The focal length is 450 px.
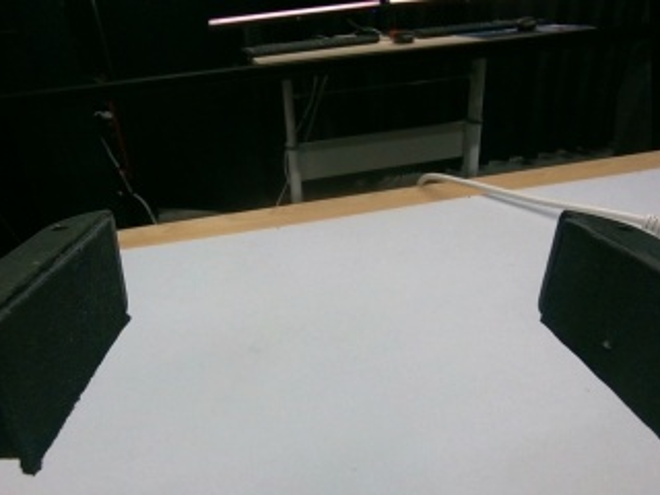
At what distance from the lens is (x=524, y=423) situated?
8.94 inches

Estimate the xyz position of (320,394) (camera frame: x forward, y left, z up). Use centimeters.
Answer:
(24.9, 0.6, -8.2)

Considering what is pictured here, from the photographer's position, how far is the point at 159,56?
180.6 cm

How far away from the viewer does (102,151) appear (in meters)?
1.400

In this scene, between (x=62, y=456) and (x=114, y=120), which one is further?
(x=114, y=120)

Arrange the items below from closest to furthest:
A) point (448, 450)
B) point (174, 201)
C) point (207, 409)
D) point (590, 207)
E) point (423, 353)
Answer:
point (448, 450)
point (207, 409)
point (423, 353)
point (590, 207)
point (174, 201)

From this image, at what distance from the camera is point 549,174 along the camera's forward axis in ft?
1.854

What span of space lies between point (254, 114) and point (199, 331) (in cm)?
181.5

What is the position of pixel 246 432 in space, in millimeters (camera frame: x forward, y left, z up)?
(228, 43, -95)

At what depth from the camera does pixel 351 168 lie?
1.921m

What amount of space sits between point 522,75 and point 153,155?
2000 millimetres

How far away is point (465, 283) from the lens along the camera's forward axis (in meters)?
0.342

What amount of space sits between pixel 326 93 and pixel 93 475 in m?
2.111

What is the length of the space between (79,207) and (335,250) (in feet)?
4.239

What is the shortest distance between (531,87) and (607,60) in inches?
17.26

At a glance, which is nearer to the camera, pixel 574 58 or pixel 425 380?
pixel 425 380

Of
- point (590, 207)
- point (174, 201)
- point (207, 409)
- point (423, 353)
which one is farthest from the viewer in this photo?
point (174, 201)

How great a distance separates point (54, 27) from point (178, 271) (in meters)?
1.225

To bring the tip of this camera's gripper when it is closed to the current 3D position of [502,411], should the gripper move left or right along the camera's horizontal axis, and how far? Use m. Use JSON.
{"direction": "right", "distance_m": 0.086}

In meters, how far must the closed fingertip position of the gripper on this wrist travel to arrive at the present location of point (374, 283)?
0.240

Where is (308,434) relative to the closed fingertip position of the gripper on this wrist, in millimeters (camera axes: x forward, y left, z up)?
(114, 13, -93)

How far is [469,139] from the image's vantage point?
190.0cm

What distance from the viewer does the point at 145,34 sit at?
1767mm

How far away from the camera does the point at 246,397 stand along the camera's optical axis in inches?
9.81

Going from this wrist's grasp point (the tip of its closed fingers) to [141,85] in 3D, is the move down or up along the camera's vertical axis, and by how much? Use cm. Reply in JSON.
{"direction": "up", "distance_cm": 37.8}

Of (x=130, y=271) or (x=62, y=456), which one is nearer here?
(x=62, y=456)

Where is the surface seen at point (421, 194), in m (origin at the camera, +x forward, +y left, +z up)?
(0.518, -0.103, 0.060)
